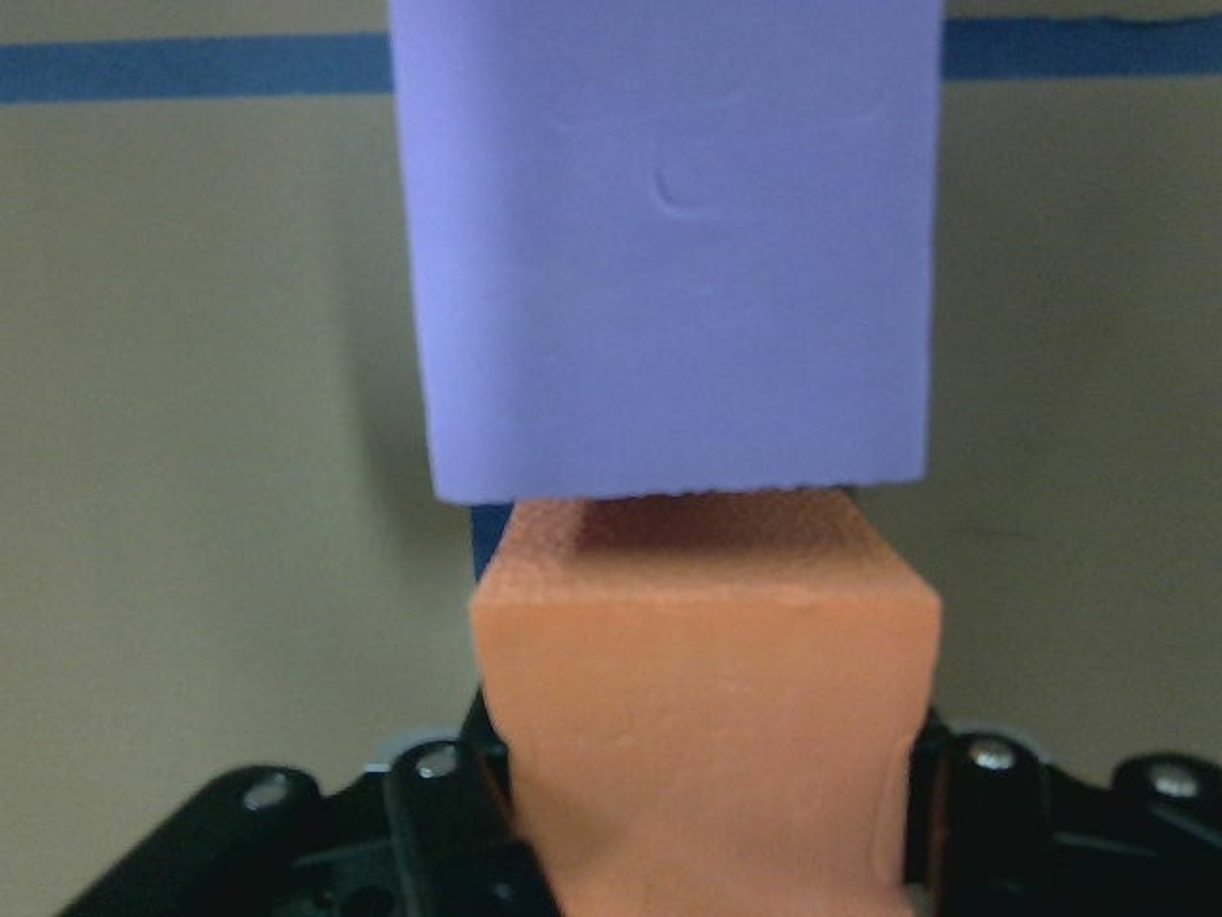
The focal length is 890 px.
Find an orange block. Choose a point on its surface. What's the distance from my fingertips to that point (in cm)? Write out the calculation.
Where the fingertips would meet: pixel (691, 672), depth ≈ 15.9 cm
Orange block: pixel (707, 663), depth ≈ 11.1 cm
Forward = object depth − fingertip depth = 11.1 − 15.9 = -4.8 cm
Right of the fingertips ≈ -0.1 cm
Down from the fingertips ≈ -1.3 cm
Total distance = √(forward² + right² + down²) = √((-4.8)² + (-0.1)² + (-1.3)²) = 5.0 cm
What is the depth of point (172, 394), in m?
0.171
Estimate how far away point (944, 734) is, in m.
0.112
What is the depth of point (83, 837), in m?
0.196
